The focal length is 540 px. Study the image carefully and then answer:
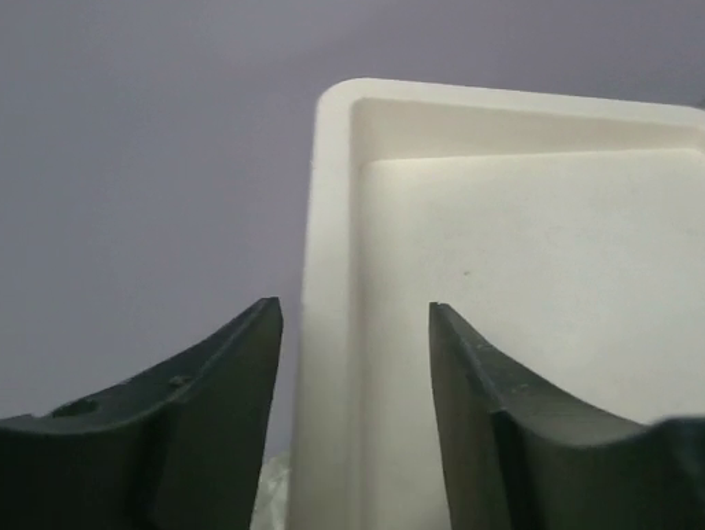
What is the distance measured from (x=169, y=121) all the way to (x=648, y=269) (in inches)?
7.63

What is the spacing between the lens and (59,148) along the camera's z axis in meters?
0.19

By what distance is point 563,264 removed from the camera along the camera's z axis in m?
0.21

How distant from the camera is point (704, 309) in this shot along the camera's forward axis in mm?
191

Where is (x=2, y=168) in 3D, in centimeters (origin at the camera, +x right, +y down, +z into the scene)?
(-11.5, -3.2, 17.8)

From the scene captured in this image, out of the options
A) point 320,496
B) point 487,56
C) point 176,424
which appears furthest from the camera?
point 487,56

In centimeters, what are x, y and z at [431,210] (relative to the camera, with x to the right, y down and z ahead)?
(3.4, -2.3, 23.0)

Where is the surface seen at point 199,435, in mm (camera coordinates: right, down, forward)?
(-23, 26, 83)

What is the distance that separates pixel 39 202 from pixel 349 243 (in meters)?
0.11

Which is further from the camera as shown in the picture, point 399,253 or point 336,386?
point 399,253

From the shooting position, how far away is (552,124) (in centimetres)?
23.8

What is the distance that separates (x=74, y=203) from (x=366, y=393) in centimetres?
12.8

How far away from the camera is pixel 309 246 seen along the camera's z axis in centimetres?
17.7

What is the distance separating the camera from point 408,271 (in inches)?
8.26

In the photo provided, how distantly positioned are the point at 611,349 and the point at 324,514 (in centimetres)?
11.5

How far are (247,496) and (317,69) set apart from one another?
182mm

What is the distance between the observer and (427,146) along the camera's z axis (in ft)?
0.80

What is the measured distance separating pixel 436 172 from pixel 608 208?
0.249 ft

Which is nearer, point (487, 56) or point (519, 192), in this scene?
point (519, 192)

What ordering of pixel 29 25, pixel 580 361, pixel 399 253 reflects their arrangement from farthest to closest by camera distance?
pixel 399 253
pixel 580 361
pixel 29 25

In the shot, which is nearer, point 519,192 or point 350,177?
point 350,177

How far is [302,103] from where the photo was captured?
0.24m

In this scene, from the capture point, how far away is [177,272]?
255 mm
